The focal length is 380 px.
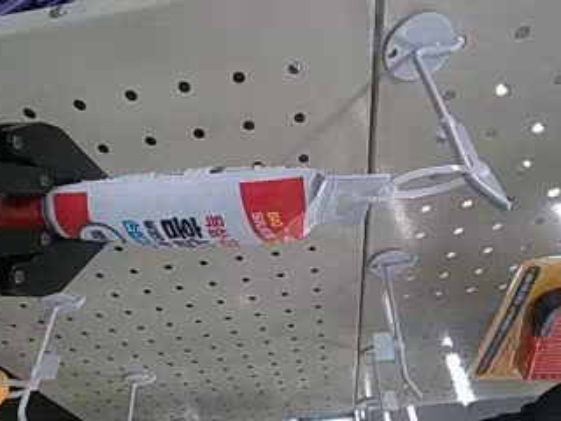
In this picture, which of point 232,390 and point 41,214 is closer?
point 41,214

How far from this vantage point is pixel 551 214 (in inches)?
11.25

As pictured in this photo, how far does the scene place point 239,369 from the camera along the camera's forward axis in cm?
44.4

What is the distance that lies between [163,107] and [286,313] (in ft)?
0.756

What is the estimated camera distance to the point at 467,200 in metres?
0.273

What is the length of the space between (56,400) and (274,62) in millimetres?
526

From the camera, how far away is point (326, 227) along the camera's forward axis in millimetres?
280

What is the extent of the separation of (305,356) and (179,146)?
0.307m

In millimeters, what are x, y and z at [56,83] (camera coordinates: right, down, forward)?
(-115, -65, 190)

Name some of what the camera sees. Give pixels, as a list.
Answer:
- wire hook (458,141)
- red glue tube (188,207)

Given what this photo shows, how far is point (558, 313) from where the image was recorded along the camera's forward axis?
0.223m

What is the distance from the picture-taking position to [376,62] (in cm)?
19.6

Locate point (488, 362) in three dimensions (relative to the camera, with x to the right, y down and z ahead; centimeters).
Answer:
(14.4, 10.6, 26.7)

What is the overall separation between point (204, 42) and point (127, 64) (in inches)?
1.60

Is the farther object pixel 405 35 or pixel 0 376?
pixel 0 376

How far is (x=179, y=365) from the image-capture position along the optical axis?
1.408ft

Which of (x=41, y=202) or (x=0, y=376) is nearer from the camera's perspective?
(x=41, y=202)

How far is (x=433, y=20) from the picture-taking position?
0.181 meters
